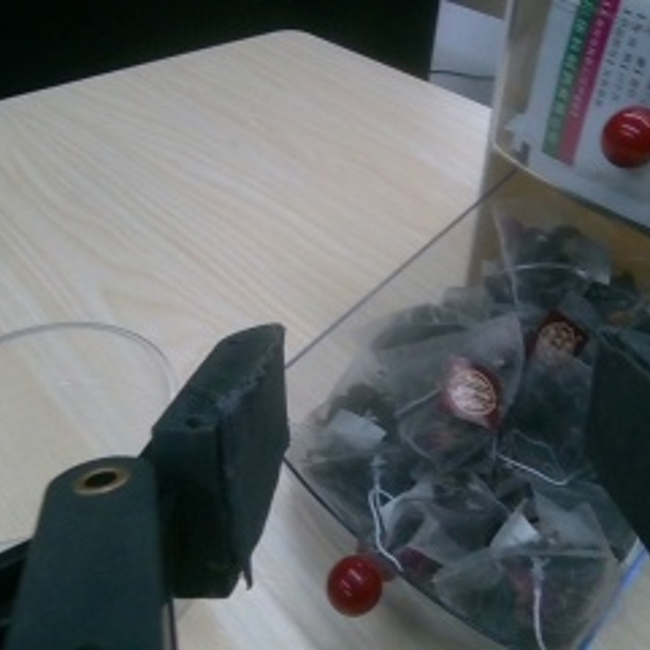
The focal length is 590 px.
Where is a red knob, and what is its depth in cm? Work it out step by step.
Location: (353, 580)
Edges: (354, 556), (354, 616)
Apparent span = 616 − 556 = 60 px
Actual span ≈ 1.7 cm
Depth = focal length × actual span ÷ apparent span = 590 × 1.7 ÷ 60 = 16.7 cm
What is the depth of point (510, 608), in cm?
15.7
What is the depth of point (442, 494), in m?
0.190
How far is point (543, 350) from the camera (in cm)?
21.3
